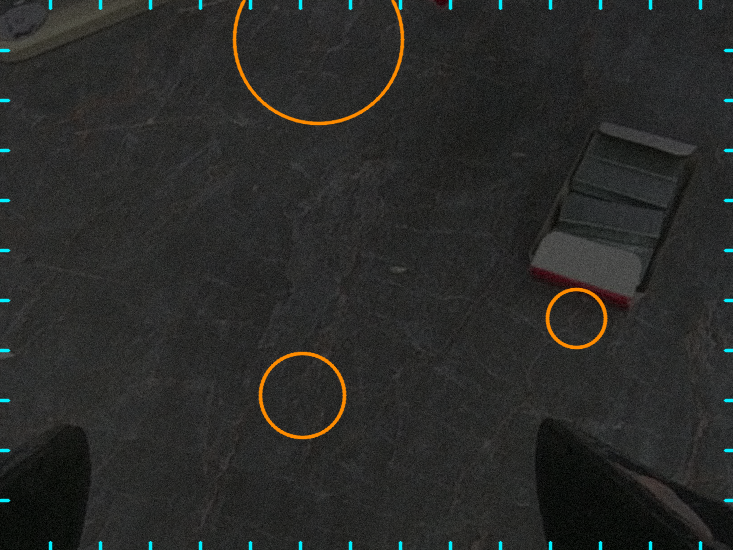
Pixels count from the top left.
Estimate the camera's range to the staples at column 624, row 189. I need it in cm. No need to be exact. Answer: roughly 28 cm
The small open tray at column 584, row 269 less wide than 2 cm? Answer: no
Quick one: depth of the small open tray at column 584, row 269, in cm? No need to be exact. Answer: roughly 27 cm
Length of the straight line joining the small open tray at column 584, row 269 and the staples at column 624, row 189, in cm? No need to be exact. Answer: roughly 4 cm
